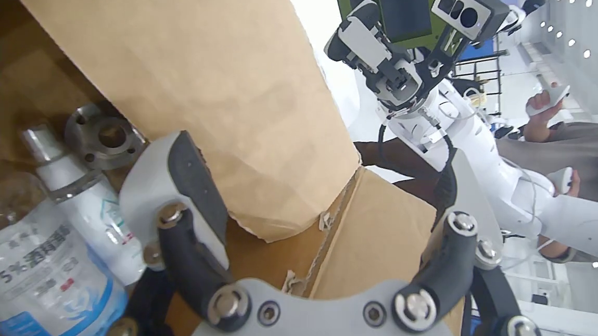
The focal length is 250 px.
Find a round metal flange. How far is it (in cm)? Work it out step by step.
Location: (107, 142)
Edge pixels: (75, 111), (127, 163)
Size in pixels = sqrt((127 - 75)**2 + (163 - 111)**2) = 74 px
Real size ~ 5.6 cm
Depth = focal length * real size / size in pixels = 250 * 5.6 / 74 = 18.9 cm
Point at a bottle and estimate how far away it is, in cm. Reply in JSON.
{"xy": [84, 194], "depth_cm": 16.7}
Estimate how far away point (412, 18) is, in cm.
122.8
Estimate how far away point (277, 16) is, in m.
0.152
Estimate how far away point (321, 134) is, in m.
0.200
